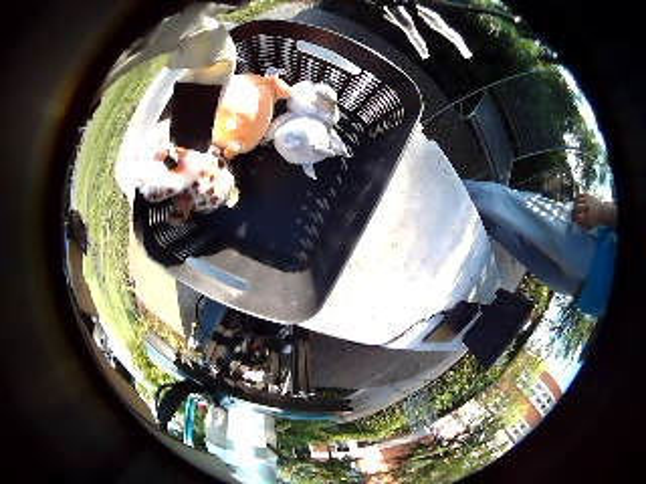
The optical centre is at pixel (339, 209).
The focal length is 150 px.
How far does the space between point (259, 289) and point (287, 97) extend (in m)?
0.292

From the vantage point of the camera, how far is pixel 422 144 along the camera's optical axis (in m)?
0.305

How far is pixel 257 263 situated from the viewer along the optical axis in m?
0.264

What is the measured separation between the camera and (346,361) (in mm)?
1177

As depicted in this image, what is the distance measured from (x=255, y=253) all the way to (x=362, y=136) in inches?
12.13

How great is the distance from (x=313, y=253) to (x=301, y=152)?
17.8 cm

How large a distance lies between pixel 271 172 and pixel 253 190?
46mm

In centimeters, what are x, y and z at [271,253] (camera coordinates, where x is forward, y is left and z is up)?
(28.1, 13.2, -5.8)

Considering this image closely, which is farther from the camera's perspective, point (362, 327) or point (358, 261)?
point (362, 327)

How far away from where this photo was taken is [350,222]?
0.654 ft

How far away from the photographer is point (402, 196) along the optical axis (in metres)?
0.321

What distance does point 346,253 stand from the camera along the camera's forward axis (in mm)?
174

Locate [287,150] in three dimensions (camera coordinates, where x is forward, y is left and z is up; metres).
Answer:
(0.192, 0.071, 0.101)

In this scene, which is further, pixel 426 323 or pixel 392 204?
pixel 426 323

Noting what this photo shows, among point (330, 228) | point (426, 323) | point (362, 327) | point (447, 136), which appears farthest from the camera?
point (447, 136)

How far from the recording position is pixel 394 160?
158 mm

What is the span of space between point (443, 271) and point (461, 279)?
0.505 ft

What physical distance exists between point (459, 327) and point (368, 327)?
63.5cm

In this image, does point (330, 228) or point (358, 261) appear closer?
point (330, 228)

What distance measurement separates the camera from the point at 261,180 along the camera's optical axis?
248 mm

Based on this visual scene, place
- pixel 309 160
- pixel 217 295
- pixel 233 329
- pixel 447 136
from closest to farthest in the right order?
1. pixel 217 295
2. pixel 309 160
3. pixel 233 329
4. pixel 447 136

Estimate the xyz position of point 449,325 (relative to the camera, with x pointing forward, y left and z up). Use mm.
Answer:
(522, -518, -481)

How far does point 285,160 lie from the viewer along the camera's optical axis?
249 millimetres
